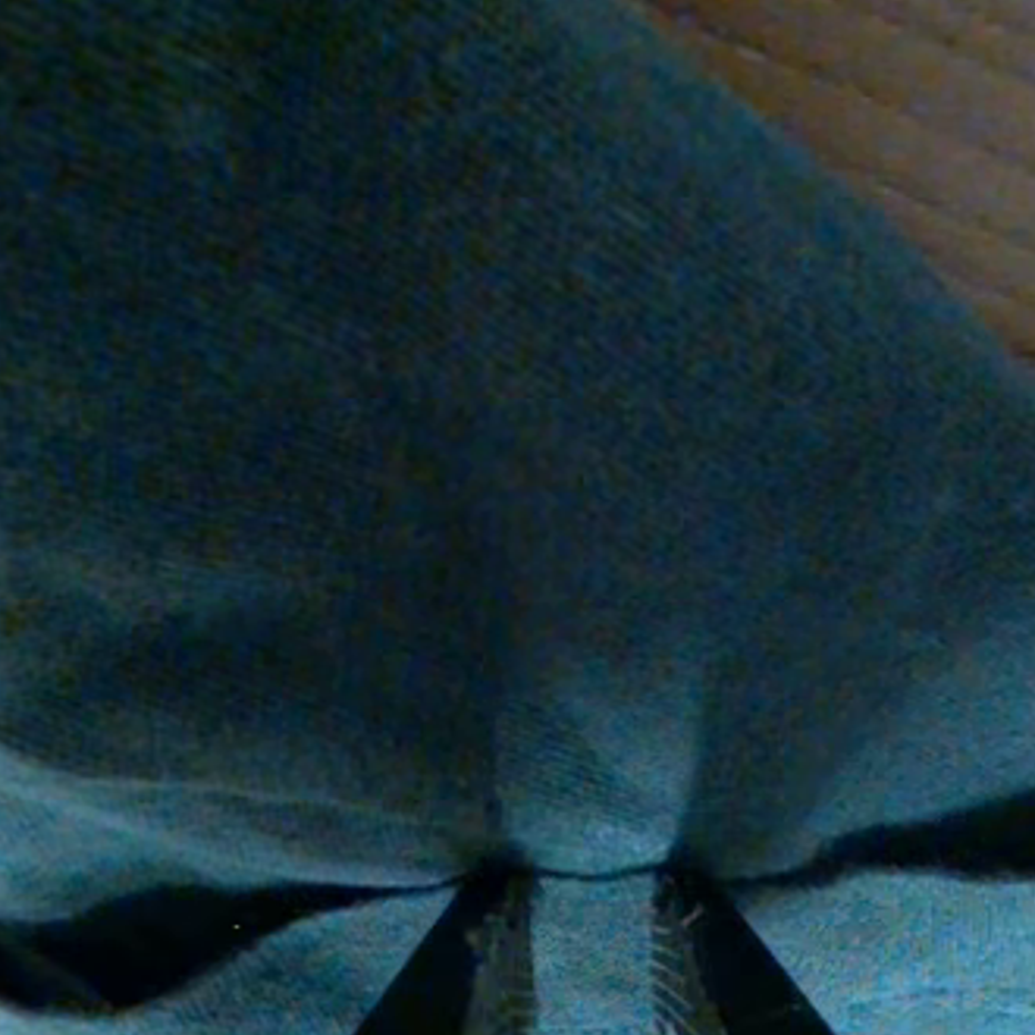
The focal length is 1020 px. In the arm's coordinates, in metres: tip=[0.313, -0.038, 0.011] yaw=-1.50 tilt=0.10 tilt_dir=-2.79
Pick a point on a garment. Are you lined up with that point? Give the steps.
Garment: pixel (628, 716)
Where the gripper would land: (578, 891)
Error right in the image ~ 0.004 m
Error up in the image ~ 0.021 m
Image right, in the arm's axes = (cos(yaw), sin(yaw)) = (cos(-1.50), sin(-1.50)) = (0.071, -0.997)
Image up, in the arm's axes = (-sin(yaw), cos(yaw)) = (0.997, 0.071)
Move = error right * image right + error up * image up = 0.004 * (0.071, -0.997) + 0.021 * (0.997, 0.071) = (0.021, -0.002) m
New position = tip + move = (0.313, -0.038) + (0.021, -0.002) = (0.334, -0.040) m
Distance to move = sqrt(0.021**2 + (-0.002)**2) = 0.021 m
Lined up (within 0.02 m)? 0.021 >= 0.02, so no
